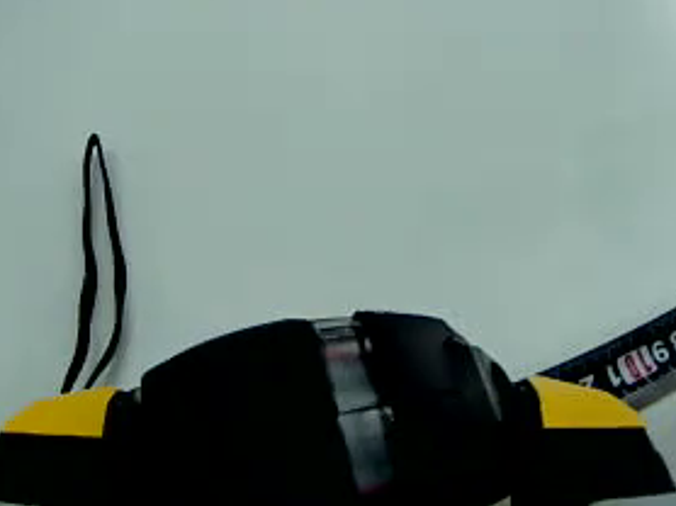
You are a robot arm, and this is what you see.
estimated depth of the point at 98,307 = 17.9 cm
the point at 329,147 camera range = 21.9 cm
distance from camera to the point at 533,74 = 24.0 cm
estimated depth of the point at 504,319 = 17.2 cm
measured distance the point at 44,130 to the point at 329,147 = 15.4 cm
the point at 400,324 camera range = 9.2 cm
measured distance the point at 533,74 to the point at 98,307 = 23.0 cm
